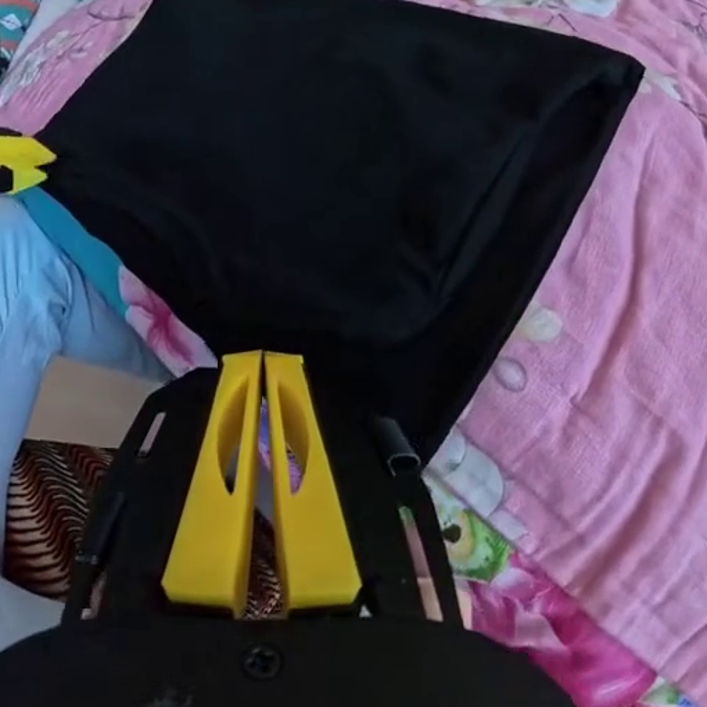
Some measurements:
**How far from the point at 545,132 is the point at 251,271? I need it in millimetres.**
197 mm

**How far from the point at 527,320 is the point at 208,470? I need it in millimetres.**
174 mm

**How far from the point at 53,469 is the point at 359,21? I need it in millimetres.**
554 mm

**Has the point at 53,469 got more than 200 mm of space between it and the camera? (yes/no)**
Yes

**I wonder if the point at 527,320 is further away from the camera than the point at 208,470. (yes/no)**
Yes

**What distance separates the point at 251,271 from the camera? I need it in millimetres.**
229 mm

